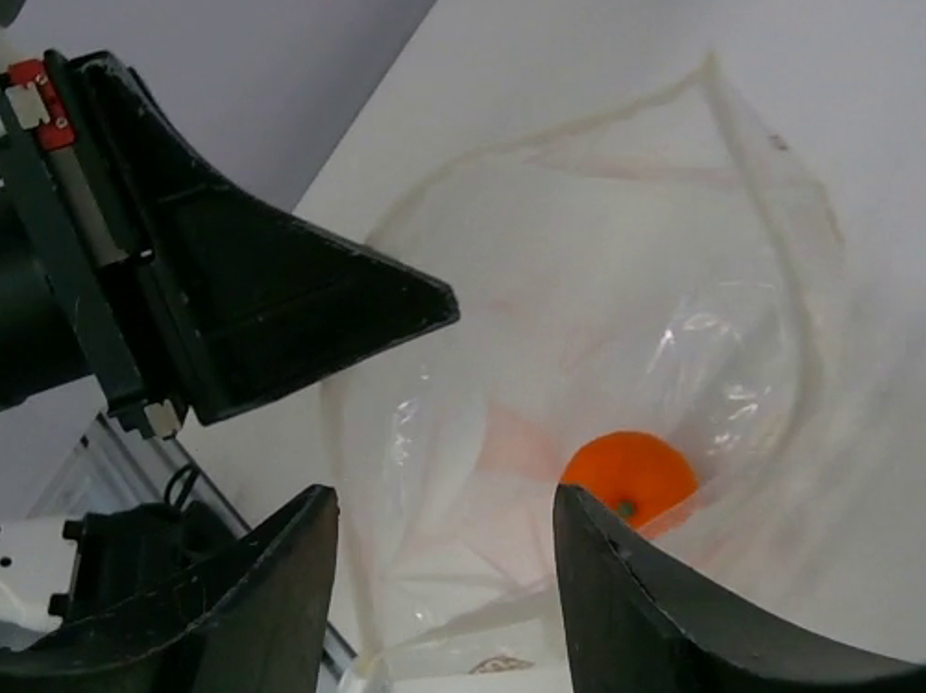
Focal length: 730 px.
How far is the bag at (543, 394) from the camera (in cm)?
50.5
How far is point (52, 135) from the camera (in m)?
0.170
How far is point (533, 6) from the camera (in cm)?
63.5
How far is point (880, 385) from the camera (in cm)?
39.0
